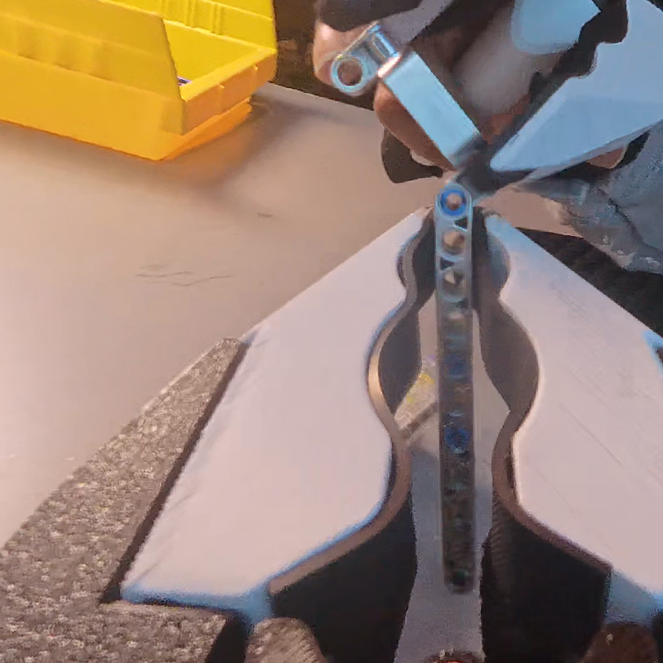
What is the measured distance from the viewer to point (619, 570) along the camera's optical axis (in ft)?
0.21

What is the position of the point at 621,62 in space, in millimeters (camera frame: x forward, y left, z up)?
(143, -70, 65)

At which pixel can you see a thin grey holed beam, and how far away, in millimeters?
[456, 385], 133 millimeters

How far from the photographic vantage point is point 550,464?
75 millimetres

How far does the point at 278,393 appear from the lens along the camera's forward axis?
0.09m

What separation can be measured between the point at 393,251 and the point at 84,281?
0.905 feet

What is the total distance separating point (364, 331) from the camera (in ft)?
0.33

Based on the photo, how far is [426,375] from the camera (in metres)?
0.34

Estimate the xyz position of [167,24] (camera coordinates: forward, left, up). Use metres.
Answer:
(0.619, 0.140, 0.281)

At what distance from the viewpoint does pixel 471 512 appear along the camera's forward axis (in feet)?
0.44

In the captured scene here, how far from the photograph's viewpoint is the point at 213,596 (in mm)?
69

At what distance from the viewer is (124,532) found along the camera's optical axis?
77mm
